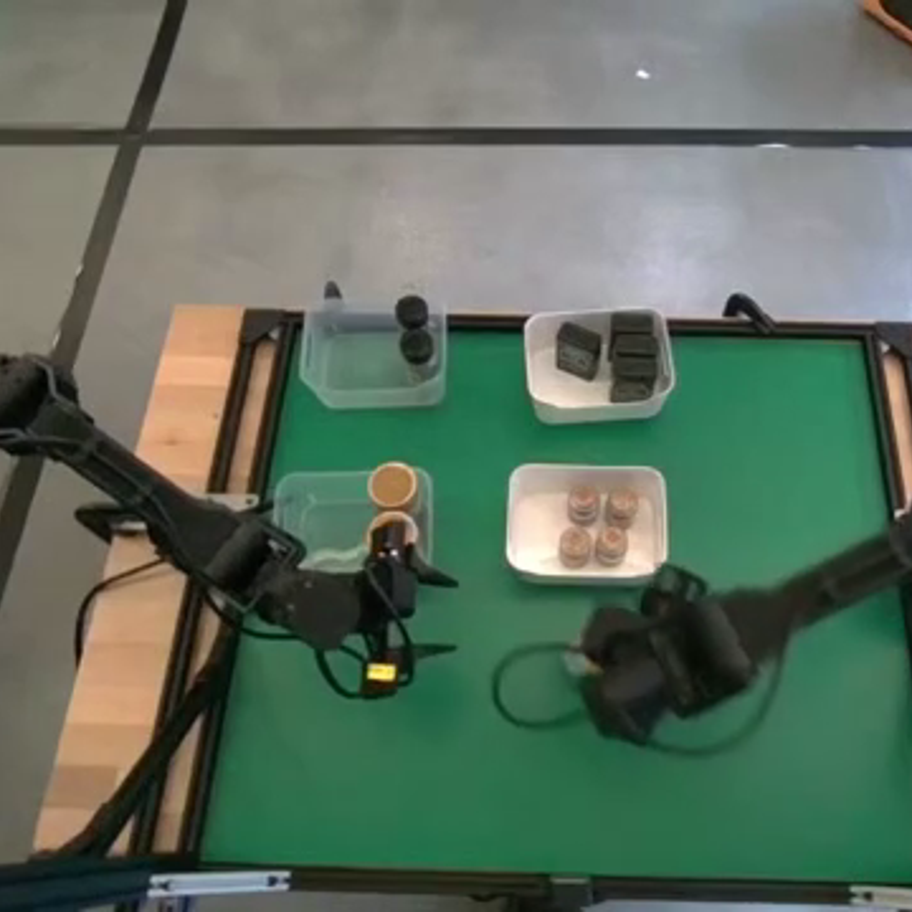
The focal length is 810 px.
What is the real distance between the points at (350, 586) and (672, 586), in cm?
32.2
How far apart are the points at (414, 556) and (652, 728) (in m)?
0.299
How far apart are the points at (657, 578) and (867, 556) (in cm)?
23.8
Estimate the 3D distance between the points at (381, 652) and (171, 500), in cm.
25.1
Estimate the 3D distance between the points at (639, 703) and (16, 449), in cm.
59.2
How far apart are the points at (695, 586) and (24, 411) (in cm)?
65.9
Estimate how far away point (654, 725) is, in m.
0.794
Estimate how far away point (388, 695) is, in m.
0.787
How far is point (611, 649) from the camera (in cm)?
77.2
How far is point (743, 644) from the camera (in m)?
0.639
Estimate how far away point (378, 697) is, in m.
0.787
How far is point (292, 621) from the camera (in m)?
0.695
